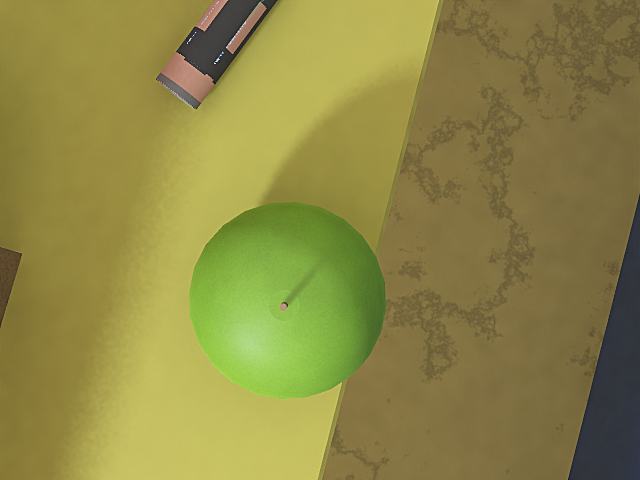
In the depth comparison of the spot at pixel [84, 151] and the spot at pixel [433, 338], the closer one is the spot at pixel [84, 151].
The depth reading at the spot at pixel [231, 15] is 36.9 centimetres.
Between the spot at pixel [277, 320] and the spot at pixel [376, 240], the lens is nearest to the spot at pixel [277, 320].
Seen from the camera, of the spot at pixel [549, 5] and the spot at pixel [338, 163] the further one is the spot at pixel [549, 5].
